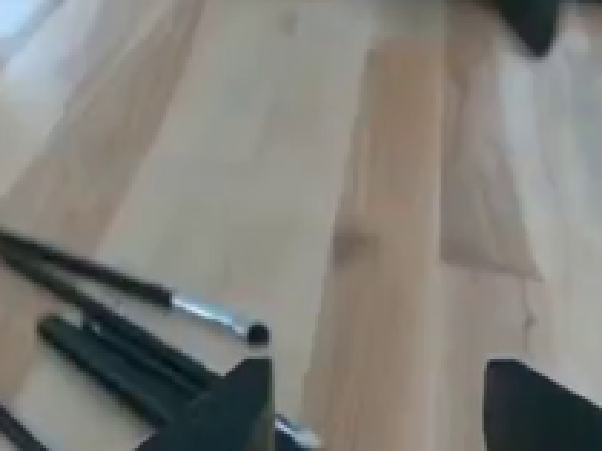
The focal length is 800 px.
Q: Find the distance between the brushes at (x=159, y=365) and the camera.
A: roughly 25.9 cm
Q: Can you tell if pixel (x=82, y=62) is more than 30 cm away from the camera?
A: yes
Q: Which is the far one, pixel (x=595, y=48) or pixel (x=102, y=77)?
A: pixel (x=595, y=48)
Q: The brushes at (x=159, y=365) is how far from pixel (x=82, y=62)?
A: roughly 20.9 cm
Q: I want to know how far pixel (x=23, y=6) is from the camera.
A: roughly 45.3 cm
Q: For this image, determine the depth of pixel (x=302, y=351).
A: roughly 27.3 cm
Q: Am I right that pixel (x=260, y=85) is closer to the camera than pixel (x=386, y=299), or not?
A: no
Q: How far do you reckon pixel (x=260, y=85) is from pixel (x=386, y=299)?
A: roughly 15.9 cm
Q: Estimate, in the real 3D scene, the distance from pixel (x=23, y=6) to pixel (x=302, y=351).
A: roughly 29.1 cm
